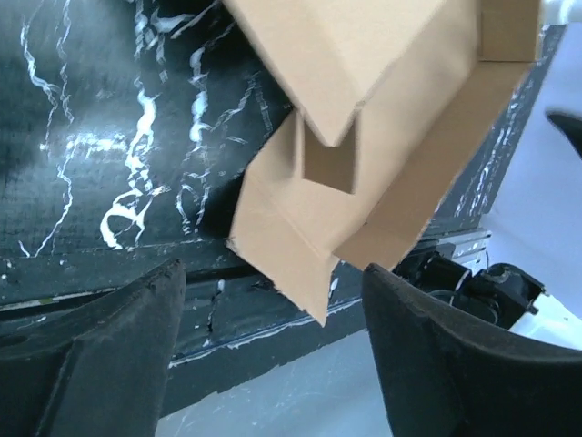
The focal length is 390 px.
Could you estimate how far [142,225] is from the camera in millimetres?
237

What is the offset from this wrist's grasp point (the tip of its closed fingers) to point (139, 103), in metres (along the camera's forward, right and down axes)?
(0.058, -0.073, -0.081)

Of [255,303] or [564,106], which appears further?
[564,106]

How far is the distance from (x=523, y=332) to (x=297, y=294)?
33.1cm

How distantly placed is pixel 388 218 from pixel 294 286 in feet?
0.47

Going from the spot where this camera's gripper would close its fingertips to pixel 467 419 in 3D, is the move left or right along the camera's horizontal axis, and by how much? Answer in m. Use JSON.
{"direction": "right", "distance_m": 0.039}

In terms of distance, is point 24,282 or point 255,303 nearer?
point 24,282

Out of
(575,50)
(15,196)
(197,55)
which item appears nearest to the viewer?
(15,196)

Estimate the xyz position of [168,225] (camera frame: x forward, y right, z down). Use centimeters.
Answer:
(25.1, -7.9, 0.4)

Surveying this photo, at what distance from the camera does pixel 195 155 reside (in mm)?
245

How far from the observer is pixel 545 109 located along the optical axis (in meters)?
0.73

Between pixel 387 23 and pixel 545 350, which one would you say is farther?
pixel 387 23

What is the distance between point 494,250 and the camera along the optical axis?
0.81 m

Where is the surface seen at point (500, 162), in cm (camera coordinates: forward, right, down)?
(70.2, 36.9, -9.8)

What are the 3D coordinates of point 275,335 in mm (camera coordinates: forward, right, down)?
(386, -16, 115)

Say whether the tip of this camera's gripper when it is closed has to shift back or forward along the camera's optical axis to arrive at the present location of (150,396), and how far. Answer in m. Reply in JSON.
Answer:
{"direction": "back", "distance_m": 0.037}

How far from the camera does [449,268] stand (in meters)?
0.57

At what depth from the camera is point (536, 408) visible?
0.178ft

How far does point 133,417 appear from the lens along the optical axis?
99mm

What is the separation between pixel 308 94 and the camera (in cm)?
19.2

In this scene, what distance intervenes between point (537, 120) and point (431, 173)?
1.495 feet

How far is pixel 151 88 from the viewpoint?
0.685 feet

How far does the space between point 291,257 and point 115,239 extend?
14.5 centimetres

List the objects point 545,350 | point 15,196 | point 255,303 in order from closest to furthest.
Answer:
point 545,350 < point 15,196 < point 255,303

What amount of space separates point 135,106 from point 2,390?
0.593ft

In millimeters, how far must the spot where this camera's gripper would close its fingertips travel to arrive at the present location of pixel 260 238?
138

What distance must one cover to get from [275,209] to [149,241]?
0.345 feet
